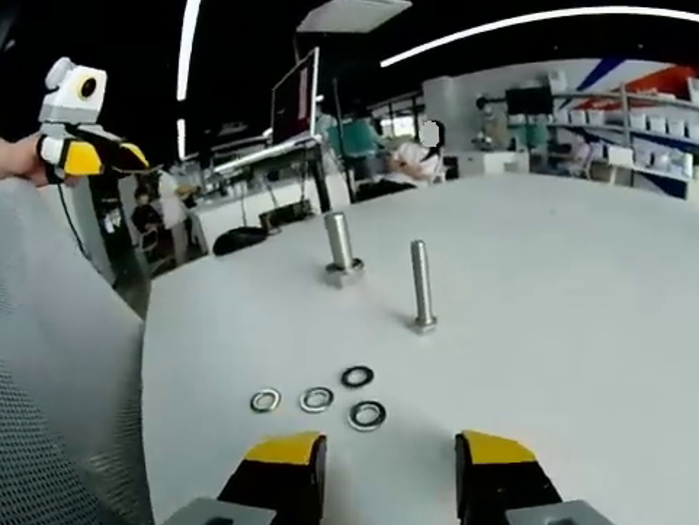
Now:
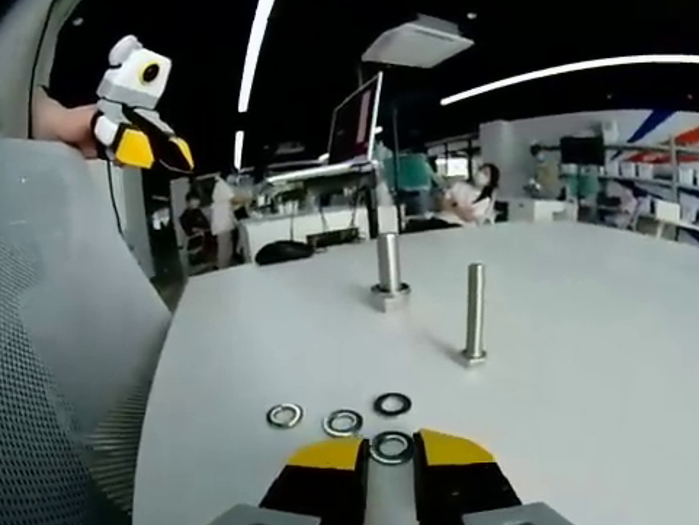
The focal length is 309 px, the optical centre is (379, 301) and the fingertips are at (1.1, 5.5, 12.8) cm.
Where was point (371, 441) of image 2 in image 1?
[344, 413]
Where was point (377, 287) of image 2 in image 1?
[331, 265]
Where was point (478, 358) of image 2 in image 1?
[430, 325]
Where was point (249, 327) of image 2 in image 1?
[217, 321]
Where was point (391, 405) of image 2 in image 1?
[356, 377]
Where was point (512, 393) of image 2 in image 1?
[464, 354]
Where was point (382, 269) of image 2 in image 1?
[335, 249]
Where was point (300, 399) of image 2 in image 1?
[276, 383]
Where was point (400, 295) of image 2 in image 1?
[354, 272]
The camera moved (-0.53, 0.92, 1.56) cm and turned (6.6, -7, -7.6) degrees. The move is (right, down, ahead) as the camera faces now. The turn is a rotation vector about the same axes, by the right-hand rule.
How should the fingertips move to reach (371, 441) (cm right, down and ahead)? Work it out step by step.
Same point in image 1: (344, 413)
Lens distortion: small
With the camera's turn undone = (344, 413) rotated by (-6.6, 7, 7.6) degrees = (364, 450)
Shift in y = 450 - 441 = 9 px, too small to triangulate
Estimated depth ≈ 12.3 cm
Right of the camera ≈ -0.3 cm
Down from the camera ≈ 6.0 cm
Offset = (right, down, depth) - fingertips = (-0.3, 6.0, 12.3) - (1.1, 5.5, 12.8) = (-1.4, 0.5, -0.5) cm
Between the fingers? yes
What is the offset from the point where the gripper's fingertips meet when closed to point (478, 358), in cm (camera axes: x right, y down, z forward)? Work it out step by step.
Same point in image 1: (430, 325)
Lens distortion: too large to triangulate
Estimated depth ≈ 17.0 cm
Right of the camera ≈ 5.7 cm
Down from the camera ≈ 3.3 cm
Offset = (right, down, depth) - fingertips = (5.7, 3.3, 17.0) - (1.1, 5.5, 12.8) = (4.6, -2.2, 4.2) cm
Between the fingers? no
